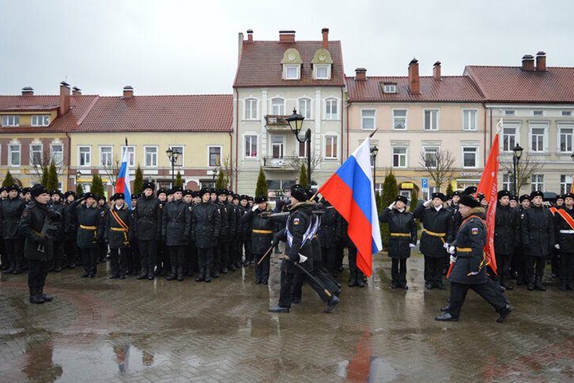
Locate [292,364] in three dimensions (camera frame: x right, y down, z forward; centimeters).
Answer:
(7, 209, 563)

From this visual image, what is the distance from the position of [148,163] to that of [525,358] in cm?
3791

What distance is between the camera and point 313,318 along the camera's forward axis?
25.5 feet

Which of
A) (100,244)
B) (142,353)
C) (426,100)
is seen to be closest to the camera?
(142,353)

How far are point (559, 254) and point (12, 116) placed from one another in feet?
146

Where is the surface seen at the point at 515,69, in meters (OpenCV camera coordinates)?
(20.57, -11.02, 42.68)

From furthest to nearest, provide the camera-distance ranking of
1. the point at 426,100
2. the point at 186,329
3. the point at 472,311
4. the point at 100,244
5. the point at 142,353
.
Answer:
the point at 426,100, the point at 100,244, the point at 472,311, the point at 186,329, the point at 142,353

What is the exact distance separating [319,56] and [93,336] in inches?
1400

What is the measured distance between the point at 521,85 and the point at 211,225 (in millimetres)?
38068

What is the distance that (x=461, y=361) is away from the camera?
5.82 m

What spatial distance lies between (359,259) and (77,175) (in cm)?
3546

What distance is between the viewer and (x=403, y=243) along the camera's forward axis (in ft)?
33.5

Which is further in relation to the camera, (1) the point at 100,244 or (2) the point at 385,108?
(2) the point at 385,108

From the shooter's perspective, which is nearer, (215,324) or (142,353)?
(142,353)

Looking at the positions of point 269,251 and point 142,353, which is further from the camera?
point 269,251

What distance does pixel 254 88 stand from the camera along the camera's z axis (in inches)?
1541

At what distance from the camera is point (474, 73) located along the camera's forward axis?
4155 centimetres

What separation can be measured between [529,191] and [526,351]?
121 ft

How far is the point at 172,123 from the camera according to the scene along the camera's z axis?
40.7 meters

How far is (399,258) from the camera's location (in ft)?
33.8

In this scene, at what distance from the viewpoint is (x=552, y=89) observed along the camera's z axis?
4019 cm

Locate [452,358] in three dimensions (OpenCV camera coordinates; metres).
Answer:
(2.09, 2.11, 5.94)

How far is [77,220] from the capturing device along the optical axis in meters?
12.4
